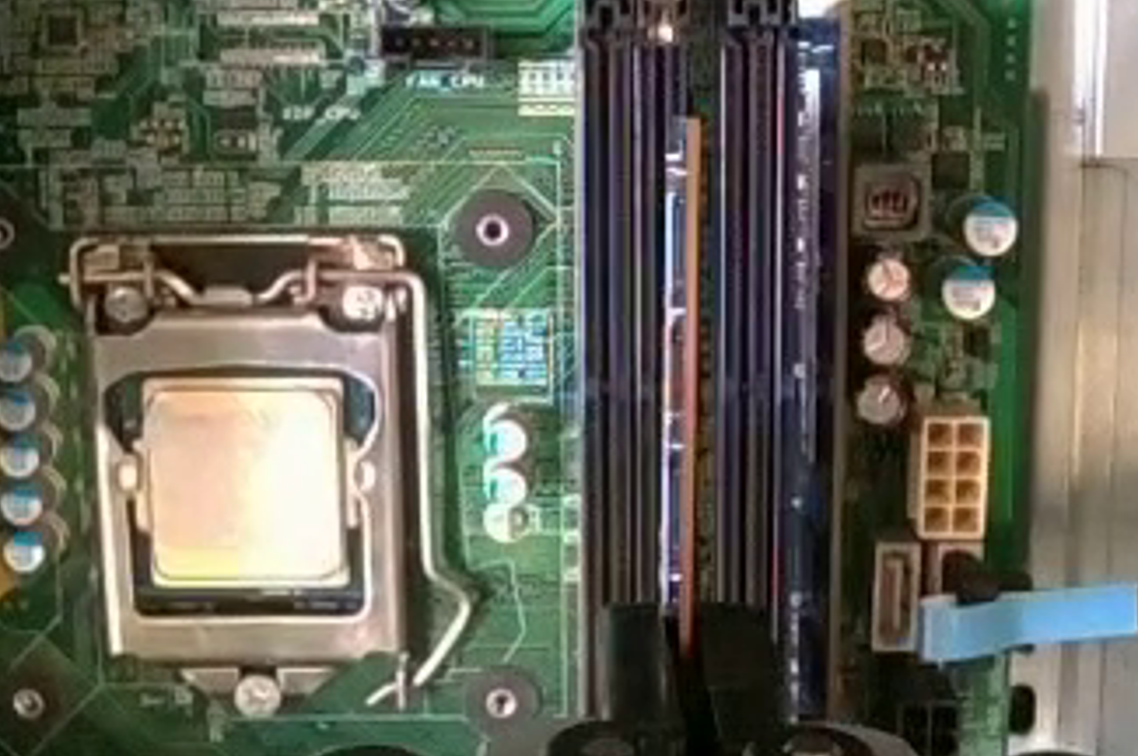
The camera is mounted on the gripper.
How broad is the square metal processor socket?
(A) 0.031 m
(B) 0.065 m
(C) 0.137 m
(A) 0.031 m
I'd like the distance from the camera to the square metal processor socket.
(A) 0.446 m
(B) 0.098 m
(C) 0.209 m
(C) 0.209 m
